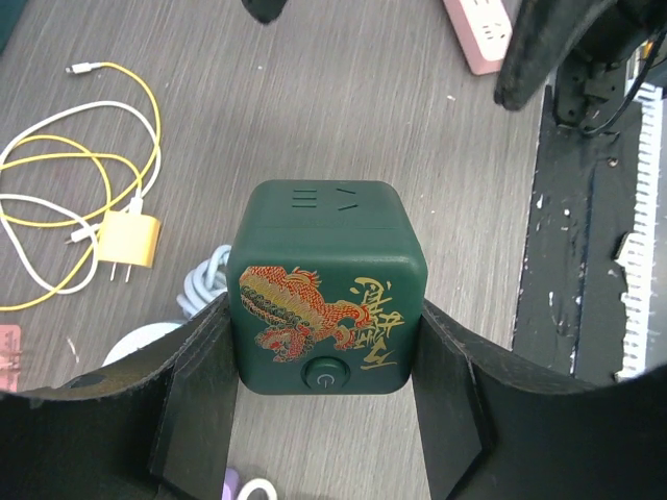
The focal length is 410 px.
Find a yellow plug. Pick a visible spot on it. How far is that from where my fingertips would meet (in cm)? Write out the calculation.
Where the fingertips would meet: pixel (325, 302), depth: about 14.9 cm
Yellow plug: pixel (128, 234), depth: about 33.5 cm
Ahead = object depth - fingertip depth = 33.5 - 14.9 = 18.6 cm
Right of the fingertips: about -16.6 cm
Down from the fingertips: about -3.2 cm
Total distance = sqrt(ahead^2 + right^2 + down^2) = sqrt(18.6^2 + (-16.6)^2 + (-3.2)^2) = 25.1 cm
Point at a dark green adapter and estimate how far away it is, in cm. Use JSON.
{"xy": [327, 266], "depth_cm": 11.0}
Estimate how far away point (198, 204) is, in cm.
37.2
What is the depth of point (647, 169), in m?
0.413
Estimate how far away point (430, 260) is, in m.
0.379
